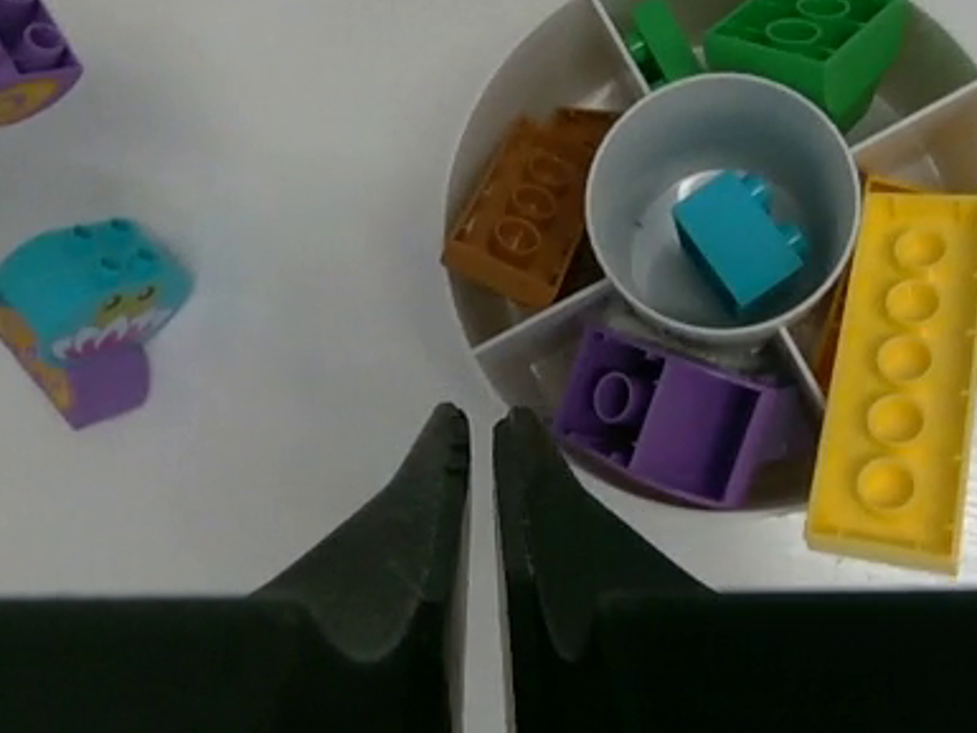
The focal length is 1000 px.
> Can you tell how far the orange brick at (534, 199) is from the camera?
26.8 centimetres
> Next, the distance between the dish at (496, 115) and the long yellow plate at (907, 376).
12.4 centimetres
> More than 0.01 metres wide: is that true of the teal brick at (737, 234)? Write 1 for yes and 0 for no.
1
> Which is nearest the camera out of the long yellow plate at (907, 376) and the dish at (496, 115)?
the long yellow plate
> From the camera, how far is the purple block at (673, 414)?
23.9 centimetres
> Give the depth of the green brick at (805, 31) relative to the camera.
24.7 centimetres
